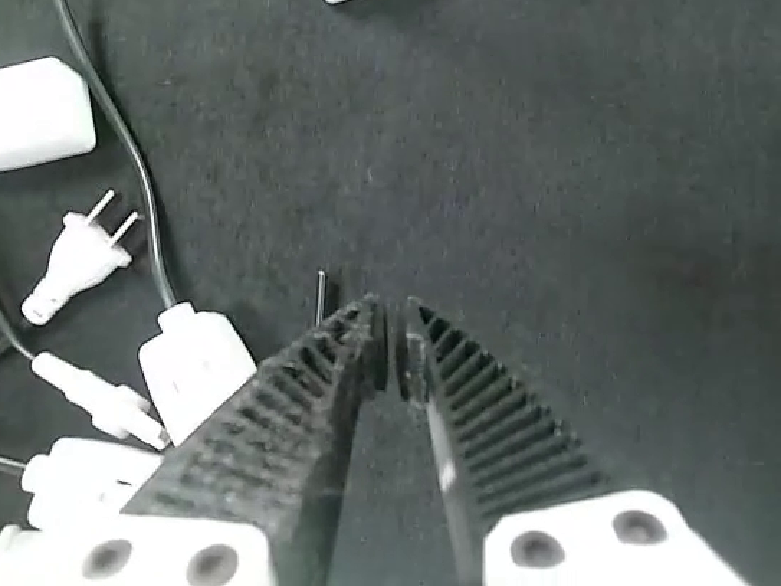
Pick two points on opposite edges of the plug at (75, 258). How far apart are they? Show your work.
Physical size ≈ 2.2 cm
Edges: (59, 234), (95, 286)
Size in the image = √((95 - 59)² + (286 - 234)²) = 63 px
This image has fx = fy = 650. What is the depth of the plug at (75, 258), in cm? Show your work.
Distance from the camera = focal length · physical size / size in the image = 650 · 2.2 / 63 = 22.7 cm
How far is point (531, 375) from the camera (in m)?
0.22
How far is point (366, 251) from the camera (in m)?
0.23
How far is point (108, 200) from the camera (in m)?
0.24
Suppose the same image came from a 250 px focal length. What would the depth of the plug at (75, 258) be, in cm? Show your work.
Distance from the camera = focal length · physical size / size in the image = 250 · 2.2 / 63 = 8.7 cm
